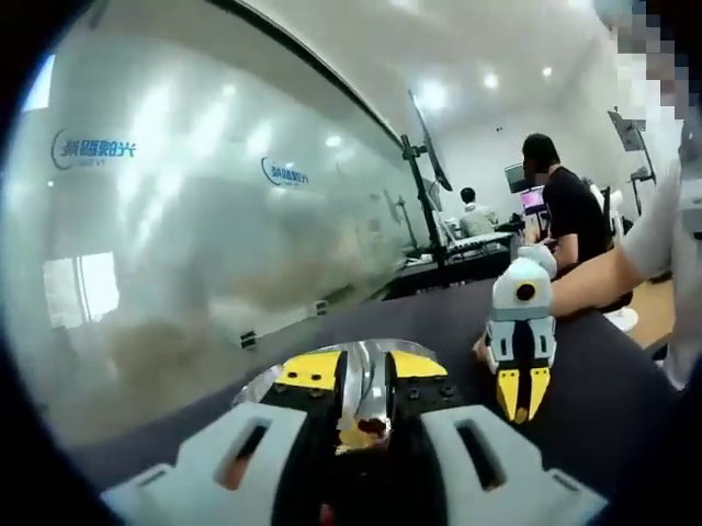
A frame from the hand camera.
### I'd like the distance from the camera to point (x=274, y=201). Answer in millimetres. Answer in JSON.
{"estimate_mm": 738}

### Depth to point (x=237, y=137), please. Answer in millimetres. Answer in JSON.
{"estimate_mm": 608}

### How far is point (x=178, y=174) from me, looking through this camera (millimetres)? Answer in JSON.
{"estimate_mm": 414}

